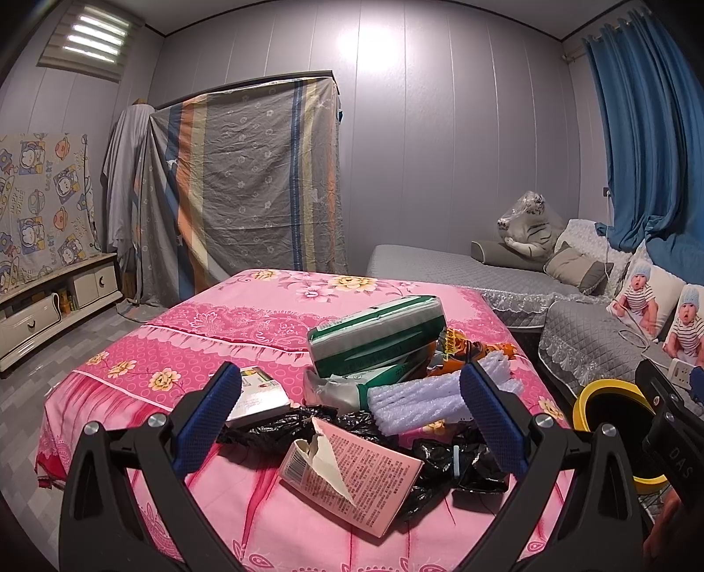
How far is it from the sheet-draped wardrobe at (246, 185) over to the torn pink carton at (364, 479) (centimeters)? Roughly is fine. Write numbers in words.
One hundred seventy-two centimetres
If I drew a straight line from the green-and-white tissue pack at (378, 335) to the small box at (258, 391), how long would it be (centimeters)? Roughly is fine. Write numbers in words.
Fourteen centimetres
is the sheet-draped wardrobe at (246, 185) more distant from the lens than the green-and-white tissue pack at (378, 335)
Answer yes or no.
Yes
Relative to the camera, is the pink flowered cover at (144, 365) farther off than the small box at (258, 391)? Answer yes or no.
Yes
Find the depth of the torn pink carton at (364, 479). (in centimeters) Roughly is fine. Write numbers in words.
Fifteen centimetres
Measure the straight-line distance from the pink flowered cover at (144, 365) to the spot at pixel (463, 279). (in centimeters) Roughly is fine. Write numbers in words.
One hundred thirty-four centimetres
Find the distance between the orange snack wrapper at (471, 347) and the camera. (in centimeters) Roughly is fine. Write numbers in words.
Twenty-seven centimetres
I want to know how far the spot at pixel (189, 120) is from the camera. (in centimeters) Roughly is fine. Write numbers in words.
One hundred forty centimetres
